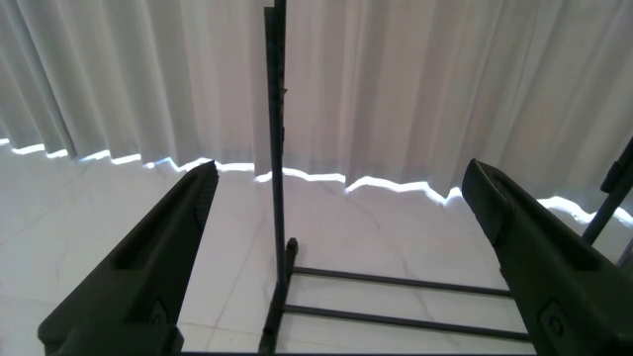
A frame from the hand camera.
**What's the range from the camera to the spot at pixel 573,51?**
About 1069 millimetres

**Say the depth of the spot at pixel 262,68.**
About 1235 millimetres

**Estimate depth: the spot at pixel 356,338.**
About 832 millimetres

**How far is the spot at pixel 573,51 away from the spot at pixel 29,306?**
About 1846 millimetres

